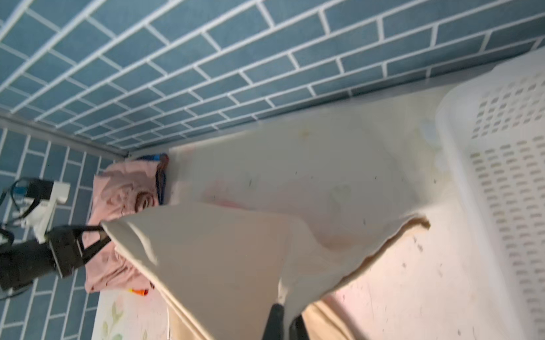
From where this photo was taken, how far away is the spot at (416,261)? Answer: In this image, the depth of the spot at (416,261) is roughly 11.8 in.
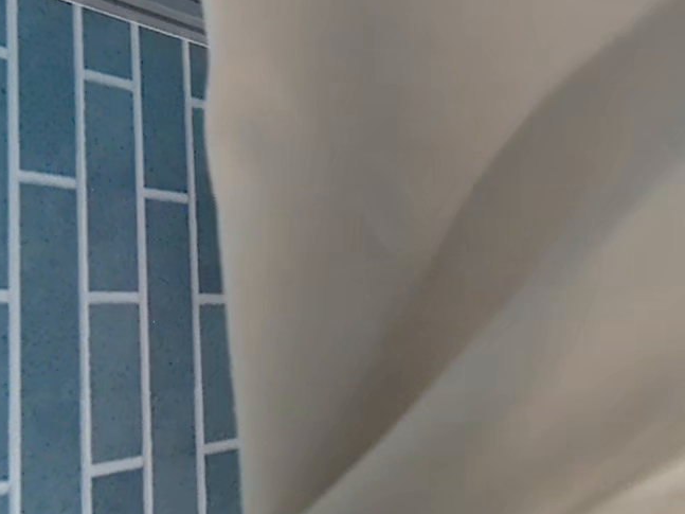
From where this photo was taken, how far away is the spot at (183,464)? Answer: In this image, the depth of the spot at (183,464) is roughly 18.3 in.
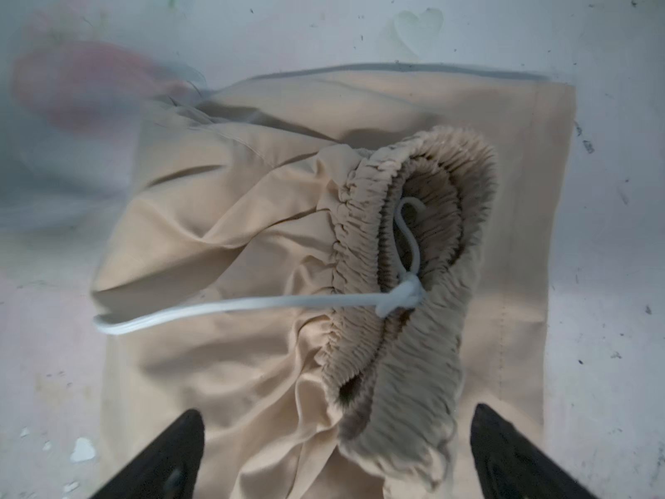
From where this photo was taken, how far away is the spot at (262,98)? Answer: In this image, the depth of the spot at (262,98) is roughly 7.8 in.
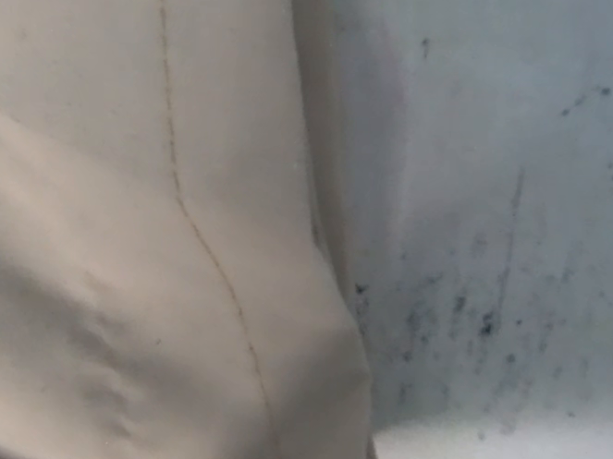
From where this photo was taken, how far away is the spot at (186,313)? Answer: In this image, the depth of the spot at (186,313) is roughly 4.5 in.
